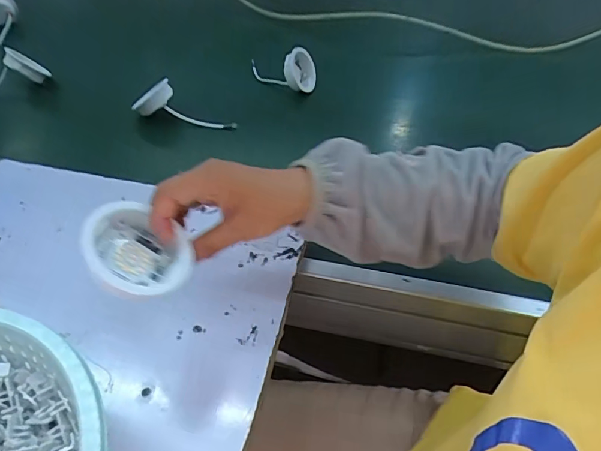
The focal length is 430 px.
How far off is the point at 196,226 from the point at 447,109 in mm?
746

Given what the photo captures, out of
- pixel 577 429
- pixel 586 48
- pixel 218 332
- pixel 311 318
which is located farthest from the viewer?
pixel 586 48

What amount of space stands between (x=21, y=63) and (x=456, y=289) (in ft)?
2.559

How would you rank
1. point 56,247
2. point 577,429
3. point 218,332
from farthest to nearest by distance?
1. point 56,247
2. point 218,332
3. point 577,429

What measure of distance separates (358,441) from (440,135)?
2.611 ft

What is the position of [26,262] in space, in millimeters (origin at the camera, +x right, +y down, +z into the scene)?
(-284, 39, 446)

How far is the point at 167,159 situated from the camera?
0.736 meters

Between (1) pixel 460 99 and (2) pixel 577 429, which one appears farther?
(1) pixel 460 99

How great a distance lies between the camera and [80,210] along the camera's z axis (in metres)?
0.485

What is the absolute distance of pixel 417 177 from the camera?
0.365 meters

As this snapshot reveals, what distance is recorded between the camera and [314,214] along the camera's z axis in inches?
13.48

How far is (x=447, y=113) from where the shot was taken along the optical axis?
1.002 meters

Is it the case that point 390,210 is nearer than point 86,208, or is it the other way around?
point 390,210

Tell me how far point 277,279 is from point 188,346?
0.348ft

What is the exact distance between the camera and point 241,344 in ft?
1.273

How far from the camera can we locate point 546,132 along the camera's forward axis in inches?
39.71

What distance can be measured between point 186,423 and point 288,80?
59.0 centimetres

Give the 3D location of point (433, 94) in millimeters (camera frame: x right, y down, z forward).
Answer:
(308, -302, 991)

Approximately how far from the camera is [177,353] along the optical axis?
0.382 metres

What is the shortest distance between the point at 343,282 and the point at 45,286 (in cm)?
30.6

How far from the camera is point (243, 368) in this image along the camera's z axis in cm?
37.5

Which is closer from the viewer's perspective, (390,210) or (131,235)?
(131,235)

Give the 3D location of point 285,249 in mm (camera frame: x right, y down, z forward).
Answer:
(-16, 25, 461)
